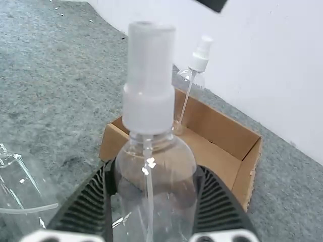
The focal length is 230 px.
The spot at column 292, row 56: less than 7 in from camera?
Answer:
no
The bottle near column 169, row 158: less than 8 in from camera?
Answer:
yes
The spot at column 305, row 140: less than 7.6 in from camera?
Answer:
no
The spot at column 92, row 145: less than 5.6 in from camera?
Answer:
no
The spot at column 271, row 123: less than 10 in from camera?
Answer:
no
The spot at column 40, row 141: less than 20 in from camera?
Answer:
yes
